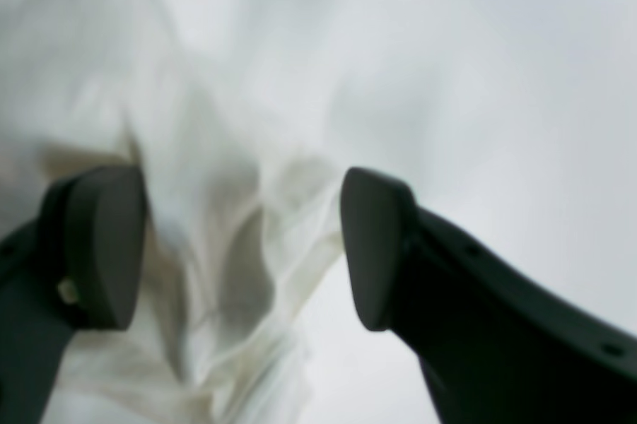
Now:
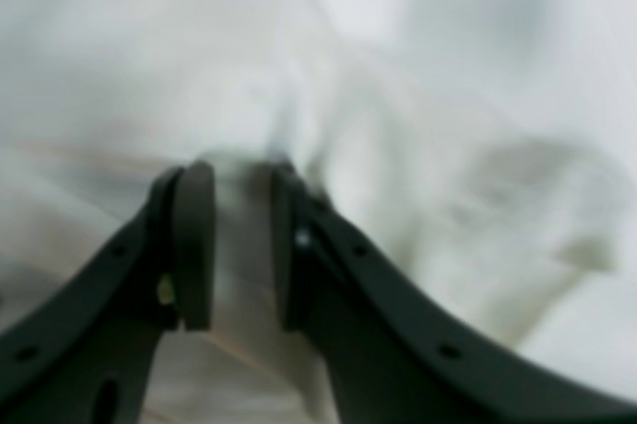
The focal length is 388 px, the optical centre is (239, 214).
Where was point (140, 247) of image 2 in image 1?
on the gripper
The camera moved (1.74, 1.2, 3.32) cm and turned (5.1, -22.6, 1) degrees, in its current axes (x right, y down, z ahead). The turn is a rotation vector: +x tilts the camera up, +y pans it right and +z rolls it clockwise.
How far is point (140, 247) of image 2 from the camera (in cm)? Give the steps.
Same point in image 1: it moves with the camera, so can't triangulate
Depth: about 8.4 cm
